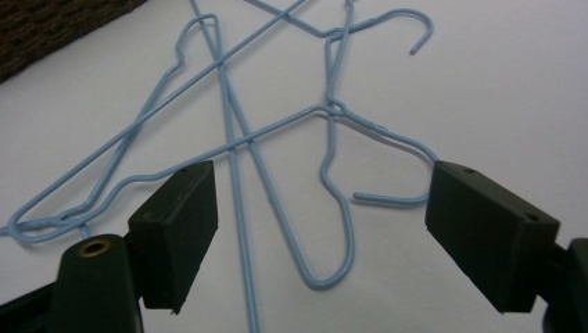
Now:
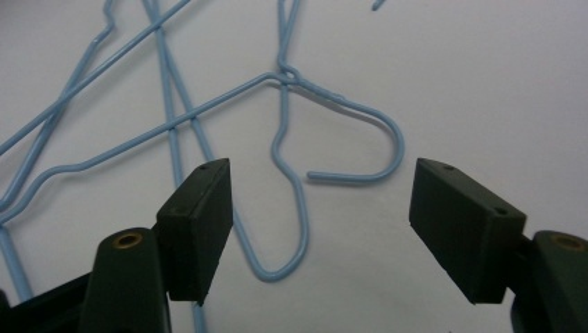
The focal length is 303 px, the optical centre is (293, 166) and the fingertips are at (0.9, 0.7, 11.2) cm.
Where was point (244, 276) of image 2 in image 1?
[296, 284]
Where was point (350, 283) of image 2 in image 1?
[393, 297]
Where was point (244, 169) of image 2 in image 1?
[295, 188]
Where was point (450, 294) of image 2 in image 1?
[489, 313]
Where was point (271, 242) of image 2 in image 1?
[319, 253]
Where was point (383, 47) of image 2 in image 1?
[420, 87]
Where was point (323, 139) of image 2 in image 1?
[367, 165]
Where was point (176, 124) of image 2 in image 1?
[235, 145]
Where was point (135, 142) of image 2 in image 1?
[199, 159]
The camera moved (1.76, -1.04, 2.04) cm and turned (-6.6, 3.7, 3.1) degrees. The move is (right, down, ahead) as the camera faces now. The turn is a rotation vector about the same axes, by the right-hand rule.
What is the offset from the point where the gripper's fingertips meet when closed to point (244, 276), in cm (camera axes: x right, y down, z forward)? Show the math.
Match in image 1: (296, 284)
Lens distortion: small
Without the rotation = (296, 284) rotated by (6.6, -3.7, -3.1) degrees = (282, 246)
Shift in x = 282 - 244 = 38 px
Pixels from centre = 282 - 293 = -11 px
Depth = (focal length * move right - pixels from centre * move ahead) / shift = (303 * 1.76 - (-11) * 2.04) / 38 = (533.28 - (-22.44)) / 38 = 555.72 / 38 = 14.6 cm
Right of the camera = (x - centre x) * depth / focal length = (244 - 293) * 14.6 / 303 = -2.4 cm
Down from the camera = (y - centre y) * depth / focal length = (276 - 166) * 14.6 / 303 = 5.3 cm
From the fingertips = (right, down, depth) - fingertips = (-2.4, 5.3, 14.6) - (0.9, 0.7, 11.2) = (-3.3, 4.6, 3.4) cm
Would the fingertips close on that exact spot? no
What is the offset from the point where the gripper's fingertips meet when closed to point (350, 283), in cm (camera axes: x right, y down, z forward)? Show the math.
Match in image 1: (393, 297)
Lens distortion: small
Without the rotation = (393, 297) rotated by (6.6, -3.7, -3.1) degrees = (374, 251)
Shift in y = 251 - 283 = -32 px
Pixels from centre = 251 - 166 = 85 px
Depth = (focal length * move down - pixels from centre * move ahead) / shift = (303 * (-1.04) - 85 * 2.04) / (-32) = (-315.12 - 173.4) / (-32) = -488.52 / (-32) = 15.3 cm
Right of the camera = (x - centre x) * depth / focal length = (350 - 293) * 15.3 / 303 = 2.9 cm
Down from the camera = (y - centre y) * depth / focal length = (283 - 166) * 15.3 / 303 = 5.9 cm
From the fingertips = (right, down, depth) - fingertips = (2.9, 5.9, 15.3) - (0.9, 0.7, 11.2) = (2.0, 5.2, 4.1) cm
Would the fingertips close on that exact spot? no
